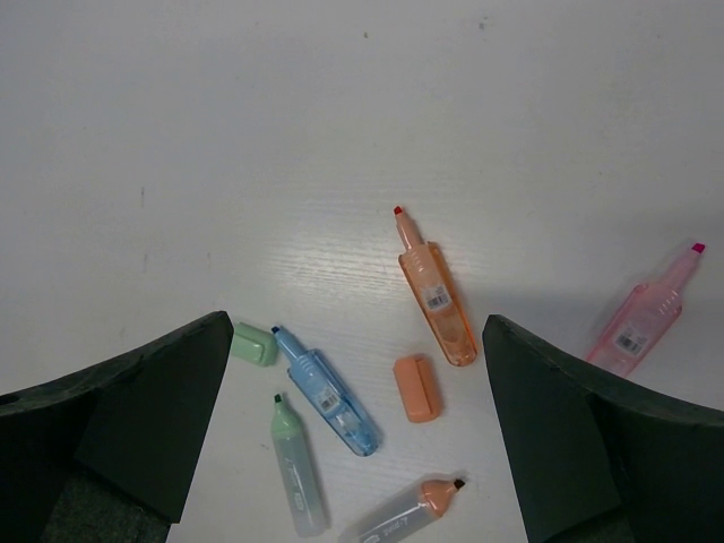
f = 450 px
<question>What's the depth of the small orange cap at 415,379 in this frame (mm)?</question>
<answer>About 290 millimetres.</answer>
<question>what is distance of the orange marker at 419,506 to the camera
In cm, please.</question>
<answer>About 30.4 centimetres.</answer>
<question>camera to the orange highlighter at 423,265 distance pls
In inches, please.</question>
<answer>About 11.5 inches.</answer>
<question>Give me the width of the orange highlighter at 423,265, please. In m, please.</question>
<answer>About 0.027 metres.</answer>
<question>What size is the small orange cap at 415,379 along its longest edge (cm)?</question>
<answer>About 4.3 centimetres.</answer>
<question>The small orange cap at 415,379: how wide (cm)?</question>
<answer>About 2.4 centimetres.</answer>
